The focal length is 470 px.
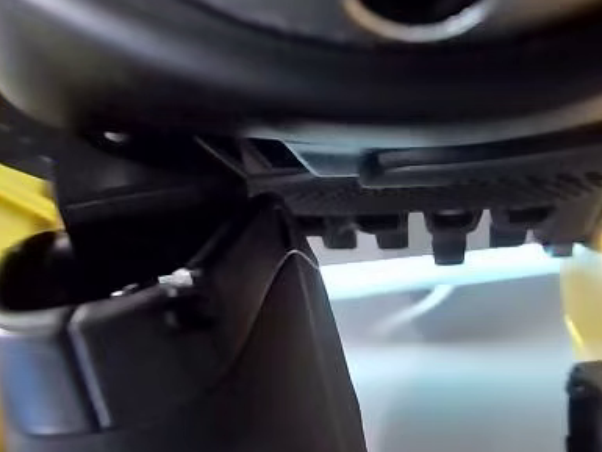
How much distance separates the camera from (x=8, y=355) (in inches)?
2.04

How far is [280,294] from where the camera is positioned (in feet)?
0.217

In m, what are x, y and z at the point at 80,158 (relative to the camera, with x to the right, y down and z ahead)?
(-0.028, -0.008, 0.067)

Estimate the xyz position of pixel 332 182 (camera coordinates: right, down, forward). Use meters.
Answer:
(0.005, -0.007, 0.078)

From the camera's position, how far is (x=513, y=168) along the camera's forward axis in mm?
65

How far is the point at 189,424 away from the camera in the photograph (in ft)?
0.175

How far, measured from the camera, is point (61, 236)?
0.219 feet

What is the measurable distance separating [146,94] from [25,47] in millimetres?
13

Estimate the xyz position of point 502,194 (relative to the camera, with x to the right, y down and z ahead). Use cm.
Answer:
(3.4, -0.5, 7.8)

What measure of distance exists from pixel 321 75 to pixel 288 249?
0.085ft

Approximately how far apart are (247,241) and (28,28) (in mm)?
32

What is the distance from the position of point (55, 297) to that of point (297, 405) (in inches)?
1.30

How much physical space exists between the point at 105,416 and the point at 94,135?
36 mm

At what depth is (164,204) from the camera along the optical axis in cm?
6.5

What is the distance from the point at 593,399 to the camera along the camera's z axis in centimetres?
8.0

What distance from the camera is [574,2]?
0.048 metres

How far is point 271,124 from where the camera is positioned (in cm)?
5.8
